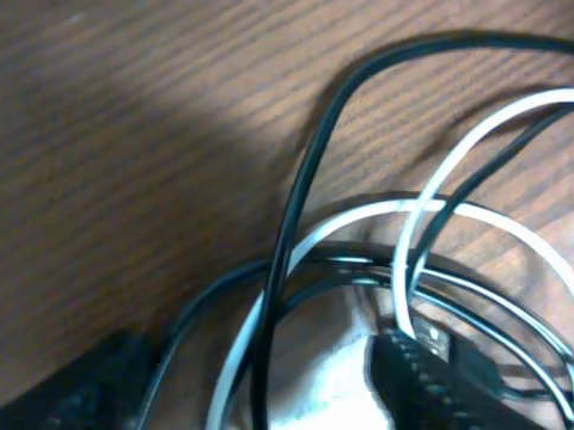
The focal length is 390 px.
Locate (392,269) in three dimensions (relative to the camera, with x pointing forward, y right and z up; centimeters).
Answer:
(11.0, 2.9, -1.5)

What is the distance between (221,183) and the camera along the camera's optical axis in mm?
100

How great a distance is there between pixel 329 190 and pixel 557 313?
87 millimetres

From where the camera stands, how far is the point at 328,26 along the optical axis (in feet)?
0.35

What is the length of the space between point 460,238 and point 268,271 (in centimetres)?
6.0

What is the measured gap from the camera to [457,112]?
11.8 centimetres

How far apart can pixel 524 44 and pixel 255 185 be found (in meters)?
0.10

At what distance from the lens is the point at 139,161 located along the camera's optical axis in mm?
95

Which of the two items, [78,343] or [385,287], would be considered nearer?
[78,343]

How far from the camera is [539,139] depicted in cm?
12.6

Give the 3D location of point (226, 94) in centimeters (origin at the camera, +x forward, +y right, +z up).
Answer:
(10.0, -1.6, 3.1)

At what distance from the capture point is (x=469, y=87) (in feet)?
0.39

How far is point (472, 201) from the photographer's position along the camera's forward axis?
0.12 meters

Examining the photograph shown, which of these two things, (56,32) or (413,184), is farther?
(413,184)

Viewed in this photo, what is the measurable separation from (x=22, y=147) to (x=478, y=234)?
12.7 cm

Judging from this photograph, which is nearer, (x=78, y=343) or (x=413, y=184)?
(x=78, y=343)

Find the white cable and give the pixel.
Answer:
(388,209)

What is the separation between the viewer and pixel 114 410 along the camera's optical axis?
0.08 m
